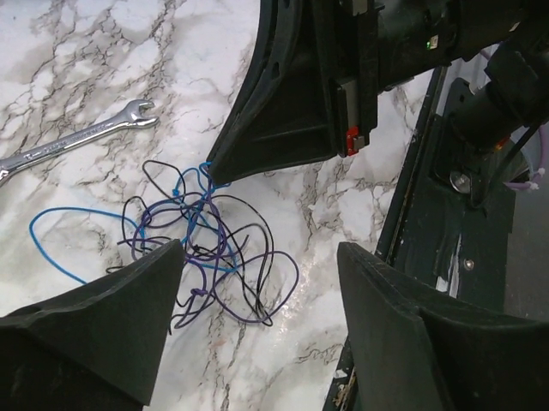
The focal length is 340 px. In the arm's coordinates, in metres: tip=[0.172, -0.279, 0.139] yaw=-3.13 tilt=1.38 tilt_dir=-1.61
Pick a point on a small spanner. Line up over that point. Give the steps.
Small spanner: at (130, 117)
Spot straight below the gripper: (223, 309)
Offset right in the image ≈ -0.096 m
Offset up in the image ≈ 0.157 m
Image right, in the arm's axes = (cos(yaw), sin(yaw)) = (cos(-3.13), sin(-3.13)) = (-1.000, -0.012)
Image up, in the arm's axes = (-sin(yaw), cos(yaw)) = (0.012, -1.000)
Move = offset right · image right + offset up · image up = -0.096 · (-1.000, -0.012) + 0.157 · (0.012, -1.000) = (0.098, -0.156) m
Target = tip + move = (0.172, -0.279) + (0.098, -0.156) = (0.270, -0.435) m
Distance to move = √(0.098² + (-0.156)²) = 0.184 m
Lined up before moving (within 0.02 m)? 0.184 ≥ 0.02, so no
